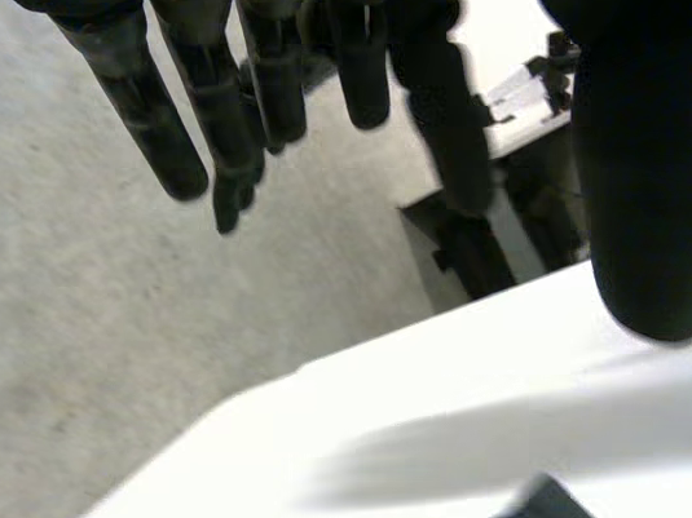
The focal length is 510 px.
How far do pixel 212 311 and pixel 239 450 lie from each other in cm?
40.0

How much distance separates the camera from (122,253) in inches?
31.10

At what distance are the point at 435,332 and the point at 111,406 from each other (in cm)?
44.8

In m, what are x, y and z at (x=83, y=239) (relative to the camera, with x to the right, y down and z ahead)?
(-0.380, -0.028, 0.748)

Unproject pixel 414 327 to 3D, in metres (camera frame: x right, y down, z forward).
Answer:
(0.085, 0.085, 0.623)

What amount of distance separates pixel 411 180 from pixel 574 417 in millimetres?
1624

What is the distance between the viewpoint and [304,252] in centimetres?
116.2

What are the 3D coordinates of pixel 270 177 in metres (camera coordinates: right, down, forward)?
(-0.170, -0.185, 1.172)

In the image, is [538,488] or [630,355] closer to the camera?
[538,488]

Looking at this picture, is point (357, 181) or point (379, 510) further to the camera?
point (357, 181)

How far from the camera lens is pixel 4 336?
617mm

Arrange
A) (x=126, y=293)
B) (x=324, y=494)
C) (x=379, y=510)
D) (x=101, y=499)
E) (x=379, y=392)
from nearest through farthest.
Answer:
1. (x=379, y=510)
2. (x=324, y=494)
3. (x=379, y=392)
4. (x=101, y=499)
5. (x=126, y=293)

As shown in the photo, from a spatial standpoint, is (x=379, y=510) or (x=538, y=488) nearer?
(x=538, y=488)

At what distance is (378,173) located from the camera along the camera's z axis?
5.395 feet

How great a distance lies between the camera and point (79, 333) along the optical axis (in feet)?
2.259

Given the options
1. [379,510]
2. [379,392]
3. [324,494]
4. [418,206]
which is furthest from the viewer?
[418,206]

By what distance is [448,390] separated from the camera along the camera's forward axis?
39.4 centimetres

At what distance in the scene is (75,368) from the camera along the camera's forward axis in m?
0.668

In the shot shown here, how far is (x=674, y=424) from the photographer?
0.742 ft

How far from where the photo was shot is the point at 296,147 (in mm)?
1307

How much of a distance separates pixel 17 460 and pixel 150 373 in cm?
20.0

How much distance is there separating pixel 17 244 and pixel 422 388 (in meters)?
0.564

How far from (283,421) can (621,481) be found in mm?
381
